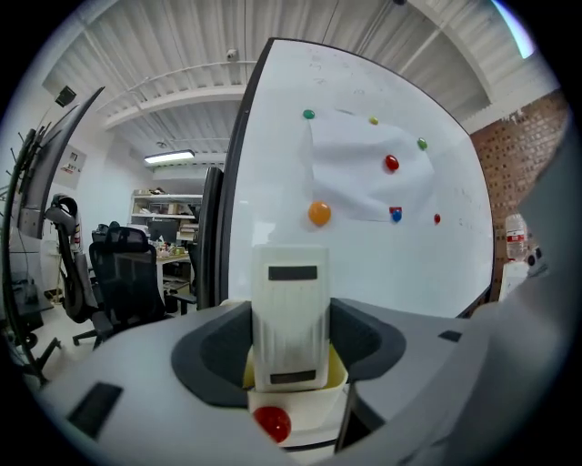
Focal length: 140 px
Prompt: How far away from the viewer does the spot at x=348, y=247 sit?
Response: 18.1 centimeters

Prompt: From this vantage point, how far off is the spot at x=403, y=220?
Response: 19.8 centimeters

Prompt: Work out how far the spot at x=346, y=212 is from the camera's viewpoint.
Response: 18.5 centimeters

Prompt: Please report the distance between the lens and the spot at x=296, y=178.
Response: 18.1 centimeters

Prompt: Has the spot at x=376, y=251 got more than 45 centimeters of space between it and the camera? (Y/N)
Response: N

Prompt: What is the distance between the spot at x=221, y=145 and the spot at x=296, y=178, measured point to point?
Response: 318.2 centimeters

